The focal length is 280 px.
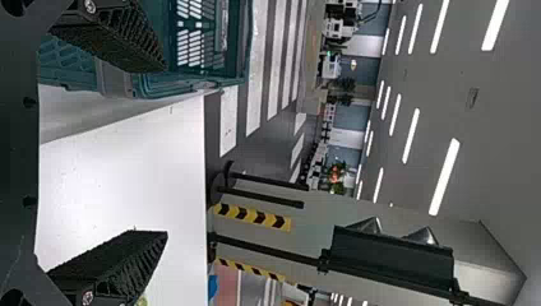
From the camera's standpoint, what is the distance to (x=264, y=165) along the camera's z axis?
15.121ft

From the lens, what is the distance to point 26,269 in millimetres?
131

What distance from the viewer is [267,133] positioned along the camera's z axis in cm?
442.8

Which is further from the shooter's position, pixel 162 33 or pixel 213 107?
pixel 213 107

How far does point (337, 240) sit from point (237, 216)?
3.936 ft

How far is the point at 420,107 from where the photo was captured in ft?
19.226

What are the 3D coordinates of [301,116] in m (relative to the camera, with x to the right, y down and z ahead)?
(0.868, -0.981, 7.737)

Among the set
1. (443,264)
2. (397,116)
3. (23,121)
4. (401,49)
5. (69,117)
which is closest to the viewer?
(23,121)

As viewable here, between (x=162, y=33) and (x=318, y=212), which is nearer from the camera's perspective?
(x=162, y=33)

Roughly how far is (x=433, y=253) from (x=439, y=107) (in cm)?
380.4

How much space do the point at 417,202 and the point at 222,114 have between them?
4.058 metres

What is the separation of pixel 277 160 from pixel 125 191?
5174mm

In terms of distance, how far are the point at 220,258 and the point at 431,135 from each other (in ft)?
13.573

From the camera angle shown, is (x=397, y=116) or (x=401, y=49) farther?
(x=401, y=49)

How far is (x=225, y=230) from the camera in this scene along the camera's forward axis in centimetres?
284.7

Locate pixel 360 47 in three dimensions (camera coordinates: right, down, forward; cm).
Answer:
(458.0, -531.6, 1406.4)

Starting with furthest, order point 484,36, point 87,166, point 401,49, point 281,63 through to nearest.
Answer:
1. point 401,49
2. point 281,63
3. point 484,36
4. point 87,166

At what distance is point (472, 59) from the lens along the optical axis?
3.721m

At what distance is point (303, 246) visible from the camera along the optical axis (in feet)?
8.705

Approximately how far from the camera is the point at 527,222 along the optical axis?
2.241 metres

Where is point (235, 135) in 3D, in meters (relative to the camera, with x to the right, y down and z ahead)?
(-0.390, -0.177, 3.074)

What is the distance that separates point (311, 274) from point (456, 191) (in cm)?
227.1

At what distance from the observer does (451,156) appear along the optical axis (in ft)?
12.546
